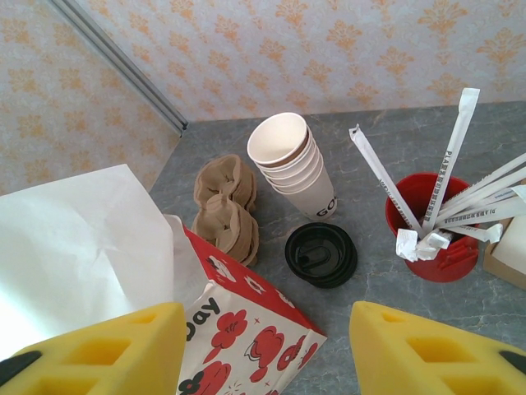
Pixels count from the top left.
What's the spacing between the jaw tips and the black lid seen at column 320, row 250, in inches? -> 15.0 inches.
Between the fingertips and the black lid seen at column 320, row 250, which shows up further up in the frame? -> The black lid seen at column 320, row 250.
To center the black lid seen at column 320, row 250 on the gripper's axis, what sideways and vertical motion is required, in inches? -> Right: 3.1 inches and down: 8.0 inches.
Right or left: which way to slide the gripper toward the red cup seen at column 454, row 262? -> Right.
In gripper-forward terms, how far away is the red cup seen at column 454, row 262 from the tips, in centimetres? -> 21.2 centimetres.
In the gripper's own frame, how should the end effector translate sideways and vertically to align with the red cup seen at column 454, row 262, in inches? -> Right: 8.0 inches and down: 5.8 inches.
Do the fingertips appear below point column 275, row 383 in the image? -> No.
